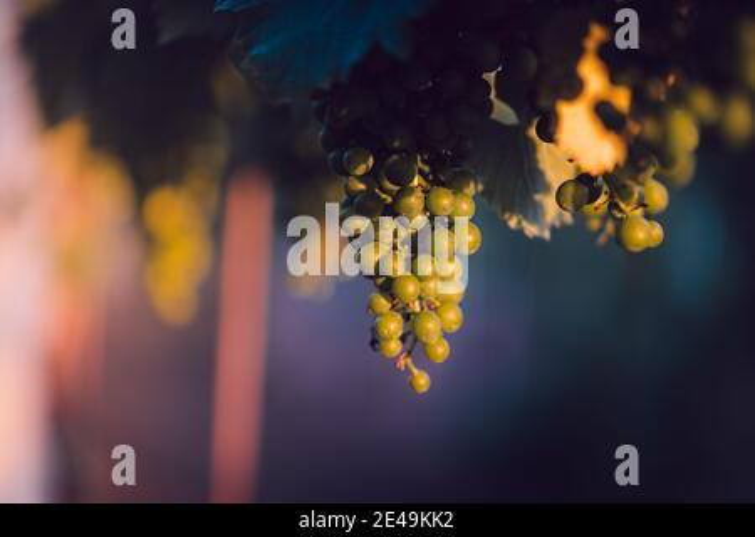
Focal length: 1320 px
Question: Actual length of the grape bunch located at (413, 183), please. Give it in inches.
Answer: It's 6.3 inches long.

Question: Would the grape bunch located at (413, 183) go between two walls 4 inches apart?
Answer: Yes.

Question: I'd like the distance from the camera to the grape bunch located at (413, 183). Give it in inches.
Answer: The camera is 24.4 inches from the grape bunch located at (413, 183).

